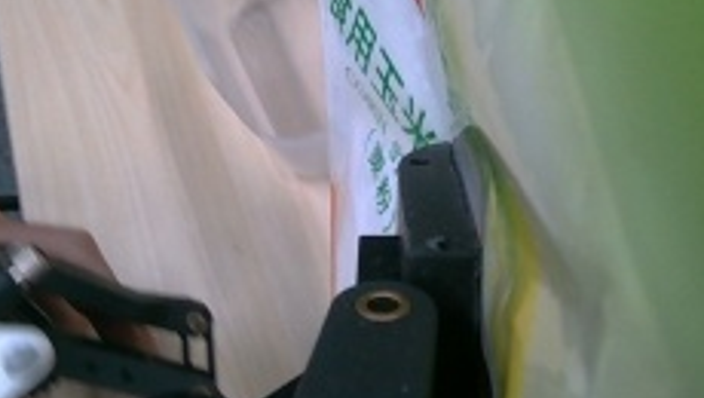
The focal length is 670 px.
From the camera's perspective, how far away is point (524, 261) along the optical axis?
7.5cm

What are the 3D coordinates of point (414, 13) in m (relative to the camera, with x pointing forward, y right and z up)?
(0.106, 0.010, 0.030)

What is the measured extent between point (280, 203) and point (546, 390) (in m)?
0.269

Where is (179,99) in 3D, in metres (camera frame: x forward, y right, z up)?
(0.368, -0.094, 0.055)

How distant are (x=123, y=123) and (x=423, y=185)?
31.0 centimetres

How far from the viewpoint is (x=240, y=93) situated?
0.362 metres

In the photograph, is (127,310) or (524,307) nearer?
(524,307)

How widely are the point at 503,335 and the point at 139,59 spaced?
1.151ft

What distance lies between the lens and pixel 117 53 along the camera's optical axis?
38.7cm

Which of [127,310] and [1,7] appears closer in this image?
[127,310]

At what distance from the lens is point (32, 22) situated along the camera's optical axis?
1.330 feet

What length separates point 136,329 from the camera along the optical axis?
0.696 feet

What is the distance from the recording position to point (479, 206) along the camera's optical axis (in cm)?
8.4

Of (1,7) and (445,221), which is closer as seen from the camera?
(445,221)

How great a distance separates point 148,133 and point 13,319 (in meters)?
0.185

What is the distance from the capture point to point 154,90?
1.223 feet

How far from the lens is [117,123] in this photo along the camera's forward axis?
36.6cm

